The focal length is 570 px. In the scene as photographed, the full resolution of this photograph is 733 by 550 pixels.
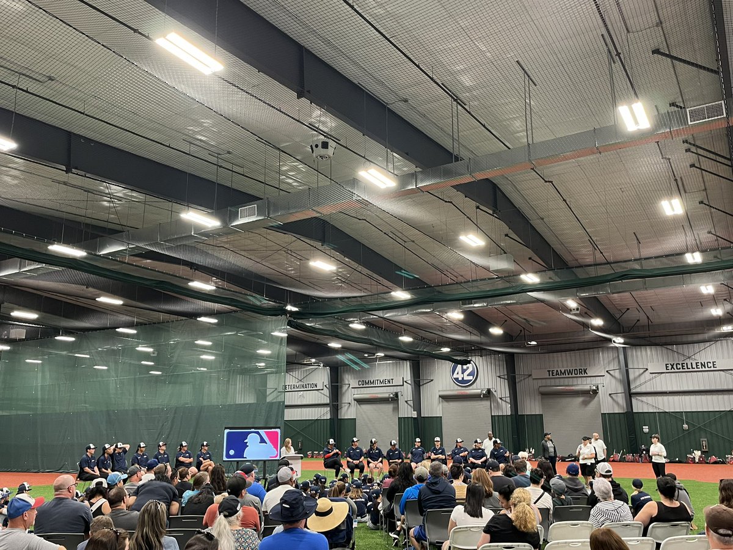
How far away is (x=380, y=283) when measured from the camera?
18.4 meters

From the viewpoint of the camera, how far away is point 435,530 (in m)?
6.48

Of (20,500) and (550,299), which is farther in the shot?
(550,299)

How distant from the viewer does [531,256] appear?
1708 cm

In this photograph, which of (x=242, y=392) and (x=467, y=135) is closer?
(x=467, y=135)

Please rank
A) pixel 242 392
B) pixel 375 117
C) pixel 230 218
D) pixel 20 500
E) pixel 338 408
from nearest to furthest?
pixel 20 500 → pixel 375 117 → pixel 230 218 → pixel 242 392 → pixel 338 408

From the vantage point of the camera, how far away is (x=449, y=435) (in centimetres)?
3117

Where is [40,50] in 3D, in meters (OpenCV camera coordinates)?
(-4.76, -3.28, 8.32)

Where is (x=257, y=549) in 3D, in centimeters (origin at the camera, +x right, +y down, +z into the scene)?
(-89, 223, 463)

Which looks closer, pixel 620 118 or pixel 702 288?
pixel 620 118

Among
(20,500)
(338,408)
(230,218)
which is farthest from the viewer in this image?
(338,408)

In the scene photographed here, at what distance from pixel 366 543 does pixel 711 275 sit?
40.6 ft

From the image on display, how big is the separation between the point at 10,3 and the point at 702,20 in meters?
9.27

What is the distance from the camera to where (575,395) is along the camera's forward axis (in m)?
28.6

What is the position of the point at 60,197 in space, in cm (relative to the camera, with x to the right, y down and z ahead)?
(-695, -175, 1292)

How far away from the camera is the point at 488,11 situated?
7727 mm

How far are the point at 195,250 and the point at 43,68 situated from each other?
6.99 meters

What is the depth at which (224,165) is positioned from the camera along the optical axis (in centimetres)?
1212

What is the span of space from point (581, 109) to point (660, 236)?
24.0ft

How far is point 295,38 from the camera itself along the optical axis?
8.34 metres

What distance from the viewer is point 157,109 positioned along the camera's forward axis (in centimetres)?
988

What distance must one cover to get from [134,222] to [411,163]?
7.52m

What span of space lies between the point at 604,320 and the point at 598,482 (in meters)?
18.5
